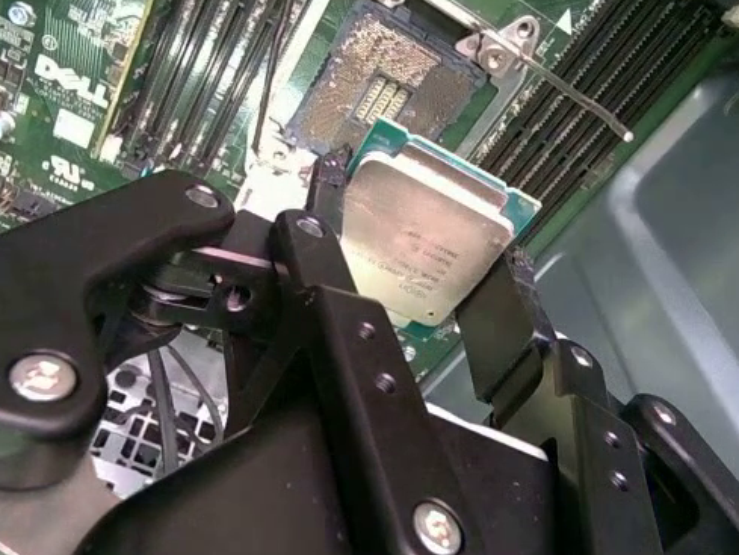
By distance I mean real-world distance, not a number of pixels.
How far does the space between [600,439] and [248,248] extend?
6.8 cm

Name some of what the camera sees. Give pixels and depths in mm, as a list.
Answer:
- chip [422,220]: 145 mm
- bare socket [380,79]: 206 mm

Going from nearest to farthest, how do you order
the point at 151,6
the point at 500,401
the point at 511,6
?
the point at 500,401 < the point at 151,6 < the point at 511,6

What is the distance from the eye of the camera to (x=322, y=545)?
64 mm

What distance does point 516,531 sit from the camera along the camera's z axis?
0.078m

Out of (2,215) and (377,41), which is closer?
(377,41)

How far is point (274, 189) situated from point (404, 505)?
0.582 ft

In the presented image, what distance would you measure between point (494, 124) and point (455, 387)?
4.74 inches

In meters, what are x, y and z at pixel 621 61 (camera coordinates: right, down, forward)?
(0.086, -0.074, 0.200)

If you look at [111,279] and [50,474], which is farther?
[111,279]

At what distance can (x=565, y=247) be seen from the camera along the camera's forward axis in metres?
0.240

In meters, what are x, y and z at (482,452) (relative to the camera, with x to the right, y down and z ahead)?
(0.017, 0.026, 0.089)

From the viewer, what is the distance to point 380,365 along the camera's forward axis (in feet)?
0.270

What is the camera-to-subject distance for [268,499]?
0.065 m

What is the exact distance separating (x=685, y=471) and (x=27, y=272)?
107mm

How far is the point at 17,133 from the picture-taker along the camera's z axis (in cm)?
22.5

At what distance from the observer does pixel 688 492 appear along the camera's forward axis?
0.335 feet

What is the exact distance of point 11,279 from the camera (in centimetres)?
7.1
